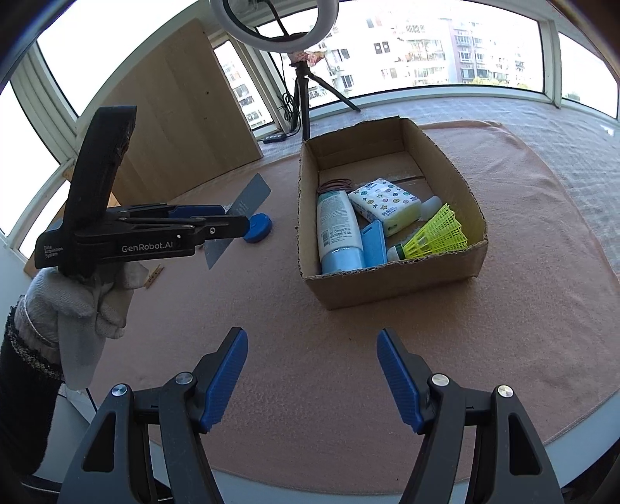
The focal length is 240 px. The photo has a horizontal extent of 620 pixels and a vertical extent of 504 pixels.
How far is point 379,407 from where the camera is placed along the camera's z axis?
172mm

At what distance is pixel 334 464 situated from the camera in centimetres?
15.4

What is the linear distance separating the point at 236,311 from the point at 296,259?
99 millimetres

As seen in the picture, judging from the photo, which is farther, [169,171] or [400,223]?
[169,171]

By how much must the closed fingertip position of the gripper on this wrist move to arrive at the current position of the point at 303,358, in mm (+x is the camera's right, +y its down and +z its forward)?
(-9, 50, 93)

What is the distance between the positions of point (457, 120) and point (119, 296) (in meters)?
0.581

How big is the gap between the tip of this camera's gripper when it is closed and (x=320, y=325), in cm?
10.8

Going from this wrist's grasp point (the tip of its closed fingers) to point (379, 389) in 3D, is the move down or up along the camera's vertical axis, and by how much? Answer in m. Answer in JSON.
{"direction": "down", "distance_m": 0.066}

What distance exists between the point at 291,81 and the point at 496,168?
1.616 feet

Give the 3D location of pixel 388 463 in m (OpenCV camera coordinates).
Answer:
(0.063, 0.159, 0.140)

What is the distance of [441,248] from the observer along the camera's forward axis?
0.597ft

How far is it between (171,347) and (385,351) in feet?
1.024

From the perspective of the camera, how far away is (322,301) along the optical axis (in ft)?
0.734

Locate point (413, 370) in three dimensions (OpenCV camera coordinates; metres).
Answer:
(0.037, 0.037, 0.077)

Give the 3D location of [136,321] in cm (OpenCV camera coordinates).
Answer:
(-32.8, 9.8, 35.6)

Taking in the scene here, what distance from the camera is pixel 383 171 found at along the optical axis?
0.321 meters

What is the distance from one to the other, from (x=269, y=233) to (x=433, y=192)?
23.4 centimetres

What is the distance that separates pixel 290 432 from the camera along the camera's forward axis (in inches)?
7.19

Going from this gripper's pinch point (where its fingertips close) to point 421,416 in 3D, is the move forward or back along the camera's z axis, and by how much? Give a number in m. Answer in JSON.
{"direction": "back", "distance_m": 0.070}

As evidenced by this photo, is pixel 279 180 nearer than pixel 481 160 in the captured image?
No

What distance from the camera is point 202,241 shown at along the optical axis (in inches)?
6.16

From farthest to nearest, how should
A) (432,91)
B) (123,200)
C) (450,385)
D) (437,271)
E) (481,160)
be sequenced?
1. (123,200)
2. (432,91)
3. (481,160)
4. (437,271)
5. (450,385)

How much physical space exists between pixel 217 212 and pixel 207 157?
1.285ft

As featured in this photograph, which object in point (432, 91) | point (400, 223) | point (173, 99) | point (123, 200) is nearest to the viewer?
point (400, 223)

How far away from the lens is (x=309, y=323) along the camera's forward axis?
0.788 ft

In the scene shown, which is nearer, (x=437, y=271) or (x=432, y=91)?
(x=437, y=271)

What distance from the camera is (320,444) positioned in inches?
6.64
